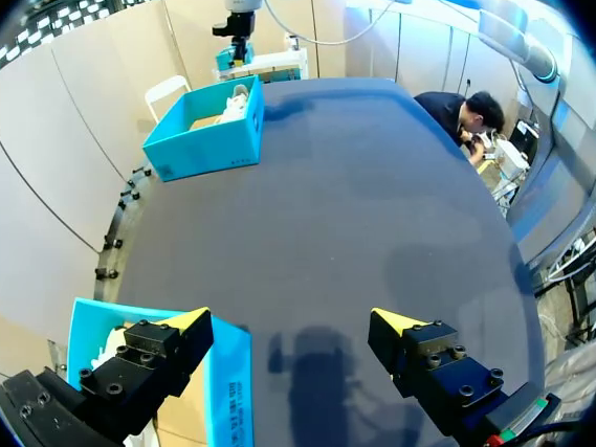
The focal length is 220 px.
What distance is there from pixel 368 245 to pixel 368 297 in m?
0.101

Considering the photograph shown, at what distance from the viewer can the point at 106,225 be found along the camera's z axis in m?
1.378

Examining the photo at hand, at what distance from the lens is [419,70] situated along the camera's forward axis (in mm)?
1594

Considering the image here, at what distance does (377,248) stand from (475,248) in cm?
23.8

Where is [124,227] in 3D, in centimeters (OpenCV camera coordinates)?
(-154.3, 2.8, 152.9)

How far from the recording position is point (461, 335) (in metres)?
0.275

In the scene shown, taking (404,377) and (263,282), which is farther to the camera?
(263,282)

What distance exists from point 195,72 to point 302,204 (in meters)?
2.724

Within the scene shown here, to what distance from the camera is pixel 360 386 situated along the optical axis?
0.259 metres

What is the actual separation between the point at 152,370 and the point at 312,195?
17.82 inches

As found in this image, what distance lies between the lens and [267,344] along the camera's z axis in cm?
31.1

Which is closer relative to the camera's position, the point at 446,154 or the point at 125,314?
the point at 125,314

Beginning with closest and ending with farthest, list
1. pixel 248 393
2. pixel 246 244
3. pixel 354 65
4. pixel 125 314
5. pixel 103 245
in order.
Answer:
pixel 125 314
pixel 248 393
pixel 246 244
pixel 103 245
pixel 354 65

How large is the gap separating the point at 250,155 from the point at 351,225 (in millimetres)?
303

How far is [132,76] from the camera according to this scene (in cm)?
147.0

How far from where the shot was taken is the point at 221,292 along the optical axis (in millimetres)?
368

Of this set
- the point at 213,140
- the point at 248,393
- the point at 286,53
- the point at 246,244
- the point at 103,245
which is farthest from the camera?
the point at 286,53

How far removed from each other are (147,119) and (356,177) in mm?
2638

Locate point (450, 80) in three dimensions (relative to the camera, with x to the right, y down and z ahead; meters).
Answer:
(1.623, -1.521, 1.545)

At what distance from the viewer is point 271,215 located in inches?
18.02

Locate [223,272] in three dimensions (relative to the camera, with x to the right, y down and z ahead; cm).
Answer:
(-13.8, 9.2, 39.1)

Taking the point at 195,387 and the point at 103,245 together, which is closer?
the point at 195,387

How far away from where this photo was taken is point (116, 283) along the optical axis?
3.999 ft
